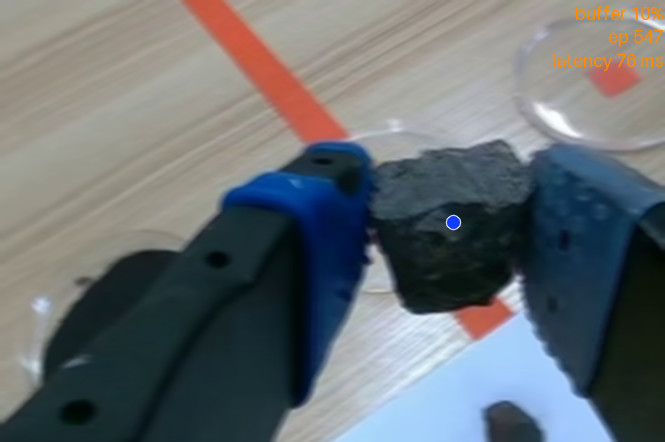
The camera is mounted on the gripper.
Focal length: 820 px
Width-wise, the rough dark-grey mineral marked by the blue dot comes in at 2.4 centimeters.
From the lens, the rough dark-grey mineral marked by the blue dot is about 12.9 centimeters away.
